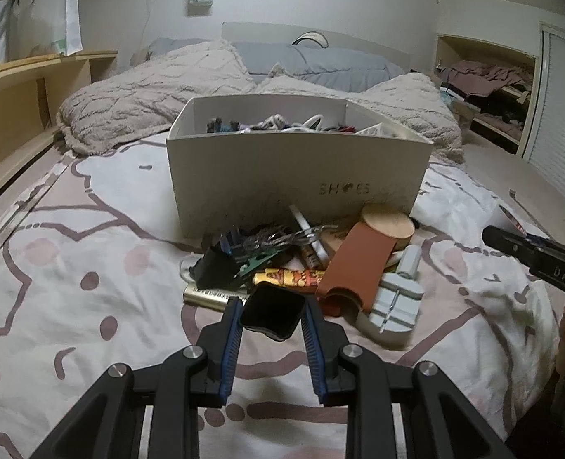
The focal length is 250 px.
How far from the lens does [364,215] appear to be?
0.887 ft

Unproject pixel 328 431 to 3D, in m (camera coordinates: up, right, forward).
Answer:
(-0.121, 0.030, 0.115)

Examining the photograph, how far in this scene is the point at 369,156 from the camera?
25.5cm

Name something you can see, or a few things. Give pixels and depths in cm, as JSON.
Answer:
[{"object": "gold bar", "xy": [206, 295], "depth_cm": 19.0}, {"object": "brown leather case", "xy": [355, 261], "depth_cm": 20.8}, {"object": "round wooden disc", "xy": [389, 222], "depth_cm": 26.6}, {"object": "white shoe box", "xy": [296, 174], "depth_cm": 24.9}]

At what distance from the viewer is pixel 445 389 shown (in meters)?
0.051

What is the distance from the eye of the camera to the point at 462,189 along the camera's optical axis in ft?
1.391

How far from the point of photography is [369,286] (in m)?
0.187

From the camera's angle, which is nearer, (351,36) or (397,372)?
(397,372)

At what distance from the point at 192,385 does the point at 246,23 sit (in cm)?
142.3

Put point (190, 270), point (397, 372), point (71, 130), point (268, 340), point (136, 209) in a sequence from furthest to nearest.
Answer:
point (71, 130) > point (136, 209) > point (190, 270) > point (268, 340) > point (397, 372)

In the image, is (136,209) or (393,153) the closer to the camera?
(393,153)

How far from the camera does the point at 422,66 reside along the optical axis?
4.150ft

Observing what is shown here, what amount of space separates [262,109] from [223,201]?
0.272 meters

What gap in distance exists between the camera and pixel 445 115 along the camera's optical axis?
588mm

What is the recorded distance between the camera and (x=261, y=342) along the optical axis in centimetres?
16.8

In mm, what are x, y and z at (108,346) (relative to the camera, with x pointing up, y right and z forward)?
(-85, -127, 139)

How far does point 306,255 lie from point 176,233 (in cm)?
14.4

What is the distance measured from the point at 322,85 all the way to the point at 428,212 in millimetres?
819
